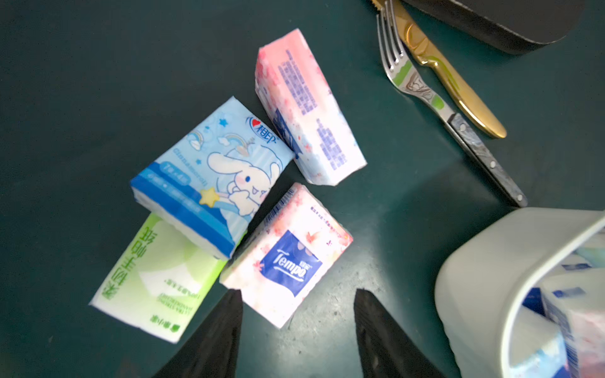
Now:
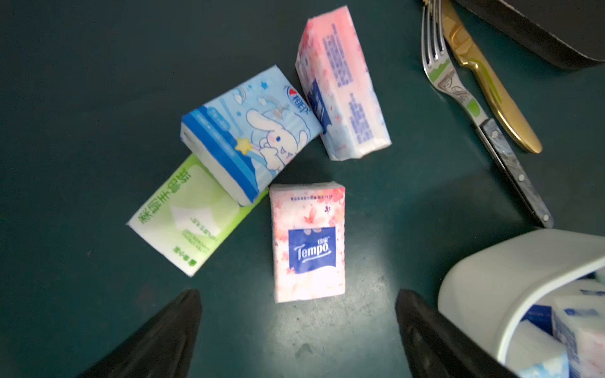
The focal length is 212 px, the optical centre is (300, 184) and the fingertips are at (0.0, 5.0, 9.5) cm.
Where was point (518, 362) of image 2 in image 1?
[519, 351]
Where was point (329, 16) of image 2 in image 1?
[281, 42]
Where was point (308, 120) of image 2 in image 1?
[278, 149]
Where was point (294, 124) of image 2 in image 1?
[262, 158]
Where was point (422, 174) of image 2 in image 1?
[400, 178]
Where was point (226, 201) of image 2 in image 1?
[201, 254]
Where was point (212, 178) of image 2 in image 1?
[180, 233]
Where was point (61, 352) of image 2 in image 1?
out of view
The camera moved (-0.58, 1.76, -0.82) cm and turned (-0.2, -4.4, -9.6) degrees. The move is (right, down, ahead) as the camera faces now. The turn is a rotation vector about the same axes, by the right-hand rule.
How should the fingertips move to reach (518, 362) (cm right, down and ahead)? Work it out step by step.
Same point in image 1: (519, 351)
Lens distortion: small
Corrected for the turn = (519, 351) rotated by (0.2, 4.4, 9.6) degrees = (520, 402)
Shift in y = 402 - 362 = 40 px
Pixels from centre = 402 - 184 = 218 px
Depth = (focal length * move down - pixels from centre * move ahead) / shift = (212 * 1.76 - 218 * (-0.82)) / 40 = (373.12 - (-178.76)) / 40 = 551.88 / 40 = 13.8 cm
Right of the camera: about 14.3 cm
Down from the camera: about 10.9 cm
Offset = (right, down, depth) - fingertips = (14.3, 10.9, 13.8) - (0.0, 5.0, 9.5) = (14.3, 5.9, 4.3) cm
Between the fingers? no
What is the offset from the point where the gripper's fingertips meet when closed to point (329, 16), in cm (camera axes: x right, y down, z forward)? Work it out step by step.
Same point in image 1: (281, 42)
Lens distortion: small, but non-square pixels can throw off triangulation
Depth: about 11.1 cm
Right of the camera: about 1.5 cm
Down from the camera: about -8.2 cm
Offset = (right, down, depth) - fingertips = (1.5, -8.2, 11.1) - (0.0, 5.0, 9.5) = (1.5, -13.2, 1.6) cm
Between the fingers? no
